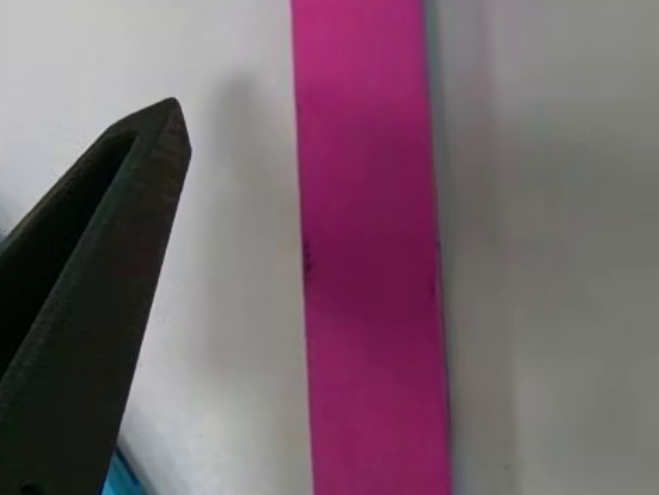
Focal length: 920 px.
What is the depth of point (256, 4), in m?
0.151
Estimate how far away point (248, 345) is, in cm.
14.5
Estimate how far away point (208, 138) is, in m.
0.149
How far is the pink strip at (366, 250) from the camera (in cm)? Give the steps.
Physical size: about 2.0 cm
Edges: (304, 254), (437, 247)
Size in the image = sqrt((437 - 304)^2 + (254 - 247)^2) = 133 px
Distance = focal length * physical size / size in the image = 920 * 2.0 / 133 = 13.8 cm
